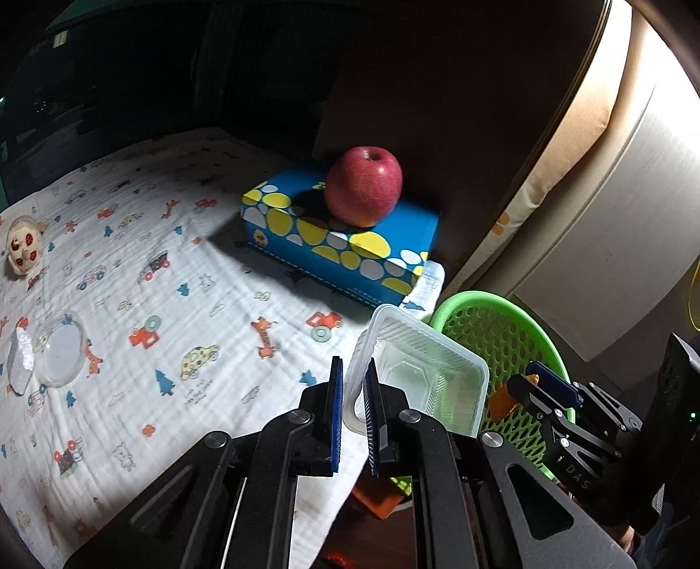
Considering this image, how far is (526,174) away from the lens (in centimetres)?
27.9

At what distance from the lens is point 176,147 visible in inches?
18.23

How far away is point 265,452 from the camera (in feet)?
0.194

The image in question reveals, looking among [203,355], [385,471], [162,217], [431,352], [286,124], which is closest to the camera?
[385,471]

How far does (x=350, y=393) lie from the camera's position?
0.376 ft

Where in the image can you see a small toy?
(24,244)

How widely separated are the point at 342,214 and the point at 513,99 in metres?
0.268

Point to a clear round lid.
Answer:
[61,350]

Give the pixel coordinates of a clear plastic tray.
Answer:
(419, 376)

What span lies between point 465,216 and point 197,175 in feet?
1.593

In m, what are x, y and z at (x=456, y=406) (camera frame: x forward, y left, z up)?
(0.149, -0.066, -0.068)

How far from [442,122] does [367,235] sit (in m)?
0.192

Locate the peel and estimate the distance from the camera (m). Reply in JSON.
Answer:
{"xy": [503, 400], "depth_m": 0.177}

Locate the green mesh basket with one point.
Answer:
(503,332)

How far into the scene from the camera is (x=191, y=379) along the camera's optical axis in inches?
8.73

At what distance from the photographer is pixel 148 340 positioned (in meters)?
0.227

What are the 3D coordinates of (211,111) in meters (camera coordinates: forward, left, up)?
(0.553, 0.389, 0.525)

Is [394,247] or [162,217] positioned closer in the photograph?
[394,247]

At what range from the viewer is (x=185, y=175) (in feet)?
1.369

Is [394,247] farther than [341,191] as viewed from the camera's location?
Yes

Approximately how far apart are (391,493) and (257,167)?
71.2 centimetres

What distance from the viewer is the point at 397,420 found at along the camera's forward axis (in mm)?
76

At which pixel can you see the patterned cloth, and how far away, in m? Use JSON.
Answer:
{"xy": [175, 307], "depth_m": 0.262}
